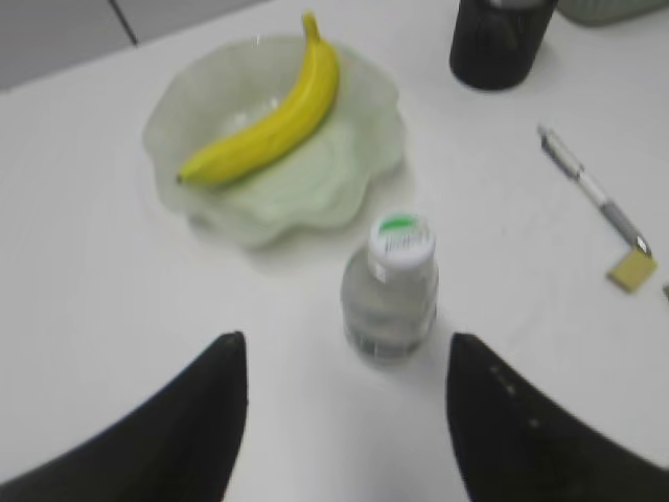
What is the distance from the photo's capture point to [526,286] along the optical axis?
1.302 ft

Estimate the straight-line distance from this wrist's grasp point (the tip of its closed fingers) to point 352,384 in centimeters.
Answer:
26.3

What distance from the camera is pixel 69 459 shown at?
2.78 inches

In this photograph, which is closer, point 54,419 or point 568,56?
point 54,419

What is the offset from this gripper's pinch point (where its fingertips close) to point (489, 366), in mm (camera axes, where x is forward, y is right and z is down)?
(-22, 27, -6)

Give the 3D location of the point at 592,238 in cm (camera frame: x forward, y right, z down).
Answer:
(41.1, 20.5, 0.5)

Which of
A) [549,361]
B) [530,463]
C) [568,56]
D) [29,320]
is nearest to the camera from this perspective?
[530,463]

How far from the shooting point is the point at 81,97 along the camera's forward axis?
20.17 inches

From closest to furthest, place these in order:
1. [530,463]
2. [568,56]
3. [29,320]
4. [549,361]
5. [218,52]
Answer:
1. [530,463]
2. [549,361]
3. [29,320]
4. [218,52]
5. [568,56]

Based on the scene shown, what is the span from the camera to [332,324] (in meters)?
0.391

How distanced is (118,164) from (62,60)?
0.484 ft

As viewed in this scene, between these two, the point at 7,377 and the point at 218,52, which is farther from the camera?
the point at 218,52

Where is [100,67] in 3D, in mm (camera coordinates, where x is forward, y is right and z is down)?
(530, -239, -168)

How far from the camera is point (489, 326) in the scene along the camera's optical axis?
38.5cm

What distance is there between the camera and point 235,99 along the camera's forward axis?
47.8cm

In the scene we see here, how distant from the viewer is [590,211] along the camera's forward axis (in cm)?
42.2

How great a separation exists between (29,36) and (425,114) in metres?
0.382

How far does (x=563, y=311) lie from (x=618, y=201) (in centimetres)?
11.0

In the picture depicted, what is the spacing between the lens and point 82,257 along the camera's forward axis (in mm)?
431

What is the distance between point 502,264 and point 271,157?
0.691 feet

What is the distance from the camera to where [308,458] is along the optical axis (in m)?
0.351

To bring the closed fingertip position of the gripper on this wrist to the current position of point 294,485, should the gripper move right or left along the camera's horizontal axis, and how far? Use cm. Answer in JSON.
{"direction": "left", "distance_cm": 2.9}

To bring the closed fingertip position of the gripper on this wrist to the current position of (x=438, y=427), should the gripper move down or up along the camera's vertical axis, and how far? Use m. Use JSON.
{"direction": "down", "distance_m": 0.102}

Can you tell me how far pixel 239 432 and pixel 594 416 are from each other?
32.2 cm

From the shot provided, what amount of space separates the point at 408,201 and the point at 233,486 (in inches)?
9.93

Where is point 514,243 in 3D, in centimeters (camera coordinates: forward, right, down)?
(41.3, 14.4, 0.9)

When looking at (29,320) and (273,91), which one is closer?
(29,320)
